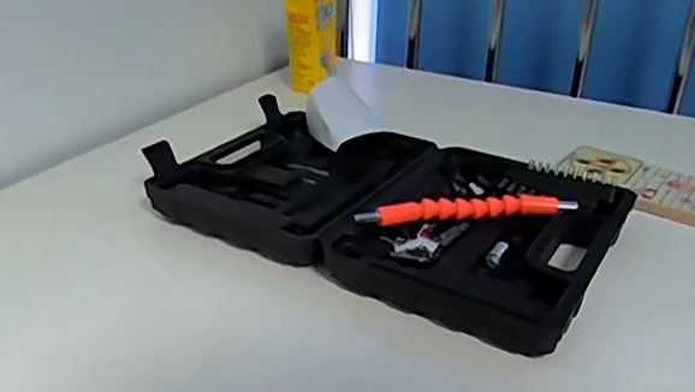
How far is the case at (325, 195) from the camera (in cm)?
53.5
